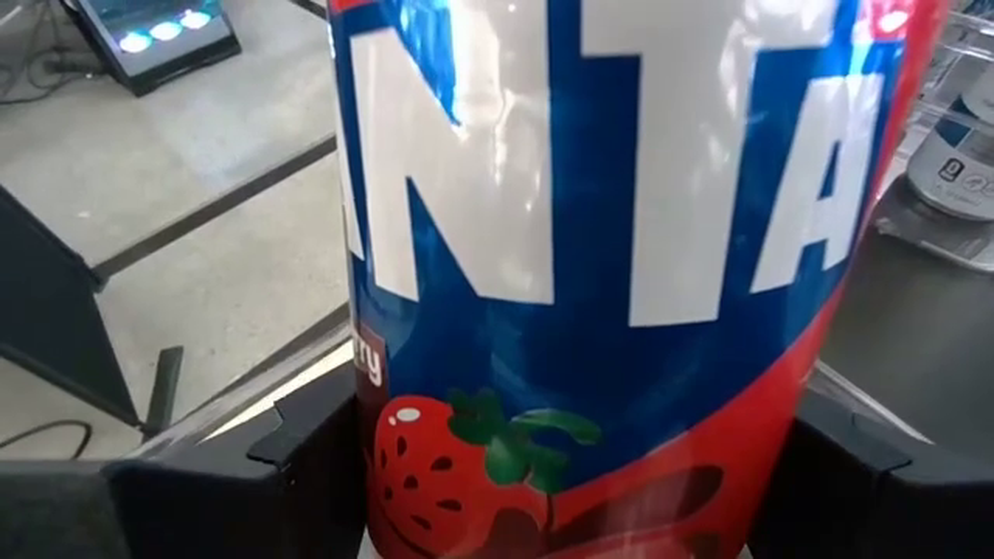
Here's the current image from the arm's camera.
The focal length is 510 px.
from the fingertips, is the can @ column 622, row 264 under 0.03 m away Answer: No.
